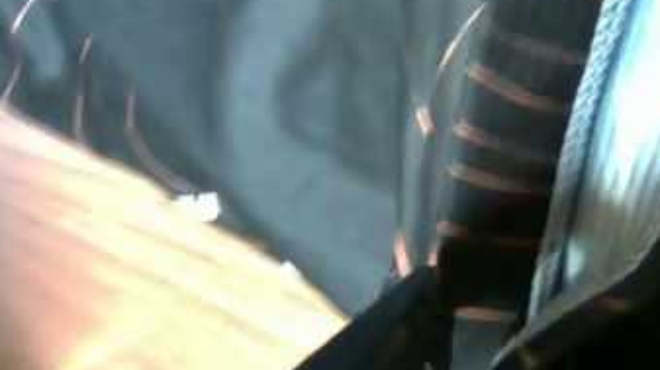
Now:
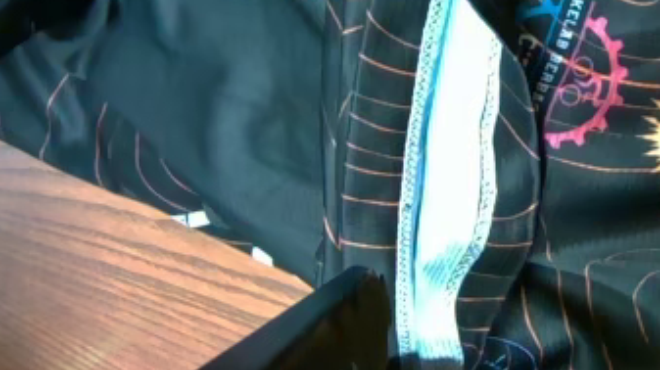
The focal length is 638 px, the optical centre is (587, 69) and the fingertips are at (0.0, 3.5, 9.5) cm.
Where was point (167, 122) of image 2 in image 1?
[160, 64]
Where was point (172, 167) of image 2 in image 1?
[167, 130]
